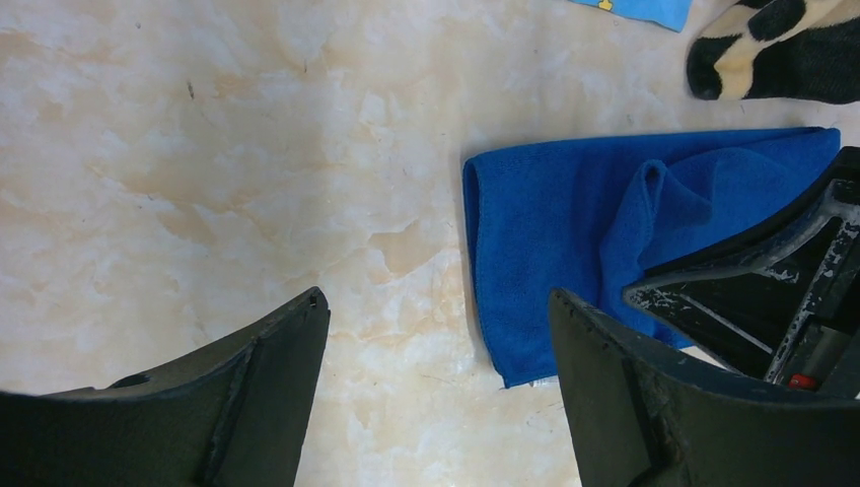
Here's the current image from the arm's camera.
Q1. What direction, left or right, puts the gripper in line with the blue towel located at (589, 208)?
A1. Right

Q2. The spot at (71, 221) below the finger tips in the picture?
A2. No

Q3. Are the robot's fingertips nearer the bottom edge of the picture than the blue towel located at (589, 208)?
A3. Yes

